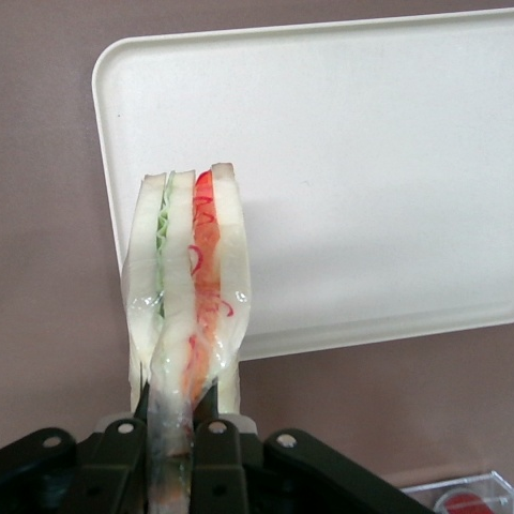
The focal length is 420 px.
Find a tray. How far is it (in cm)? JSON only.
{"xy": [387, 144], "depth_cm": 34.8}
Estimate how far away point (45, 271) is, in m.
0.343
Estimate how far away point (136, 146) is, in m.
0.328
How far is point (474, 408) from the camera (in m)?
0.408
